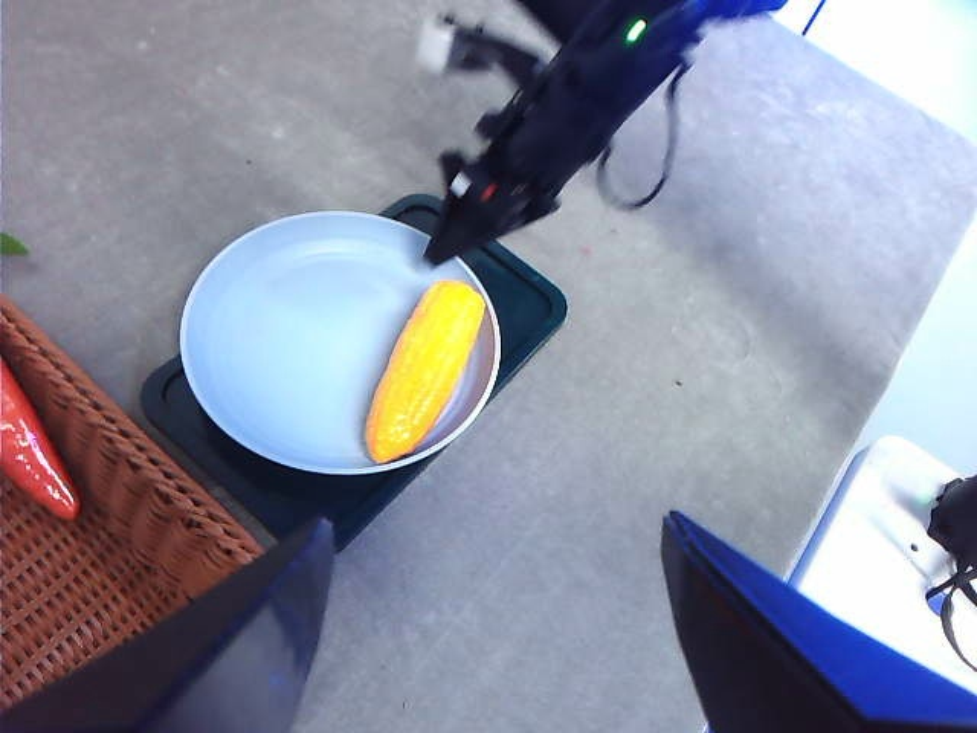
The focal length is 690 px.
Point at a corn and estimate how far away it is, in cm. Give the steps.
Position in the image: (425, 367)
Endpoints: (389, 358), (453, 387)
Size in the image = √((453 − 389)² + (387 − 358)²) = 70 px
True size ≈ 4.7 cm
Depth = focal length × true size / size in the image = 690 × 4.7 / 70 = 46.3 cm
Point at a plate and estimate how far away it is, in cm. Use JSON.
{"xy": [296, 313], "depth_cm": 49.3}
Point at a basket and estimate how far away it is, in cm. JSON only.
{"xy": [89, 581], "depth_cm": 37.3}
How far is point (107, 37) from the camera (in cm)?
61.1
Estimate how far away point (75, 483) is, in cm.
39.0
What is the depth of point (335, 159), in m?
0.585
